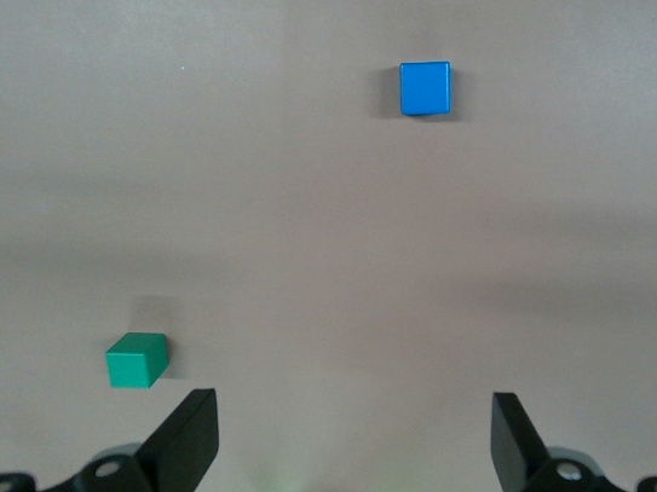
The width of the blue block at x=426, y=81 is 49 mm.
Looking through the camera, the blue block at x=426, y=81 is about 459 mm away.
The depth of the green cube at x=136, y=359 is 555 mm.
